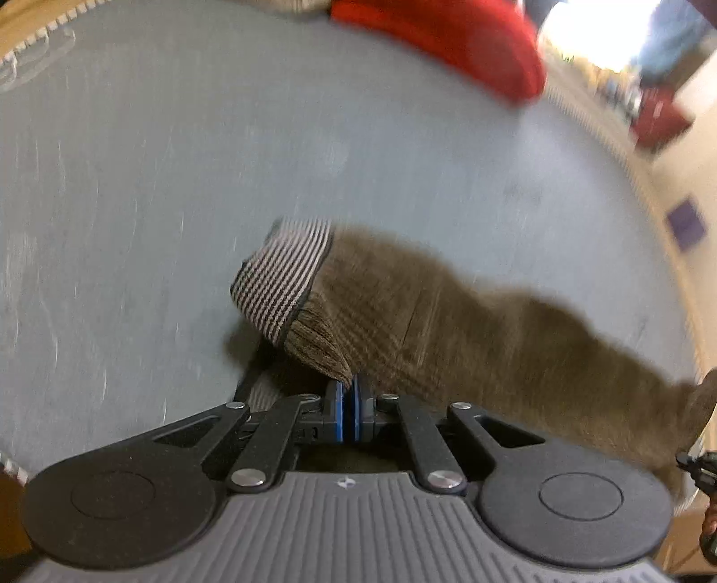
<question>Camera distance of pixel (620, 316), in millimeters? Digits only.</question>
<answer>556</answer>
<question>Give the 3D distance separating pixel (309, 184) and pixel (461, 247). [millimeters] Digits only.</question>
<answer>217</answer>
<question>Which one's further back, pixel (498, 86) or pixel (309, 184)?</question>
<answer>pixel (498, 86)</answer>
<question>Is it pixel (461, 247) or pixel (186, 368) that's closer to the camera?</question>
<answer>pixel (186, 368)</answer>
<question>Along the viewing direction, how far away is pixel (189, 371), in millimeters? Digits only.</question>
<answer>265</answer>
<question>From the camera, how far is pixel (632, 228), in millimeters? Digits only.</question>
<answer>839</answer>
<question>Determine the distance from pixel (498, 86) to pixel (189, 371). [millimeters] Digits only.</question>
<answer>926</answer>
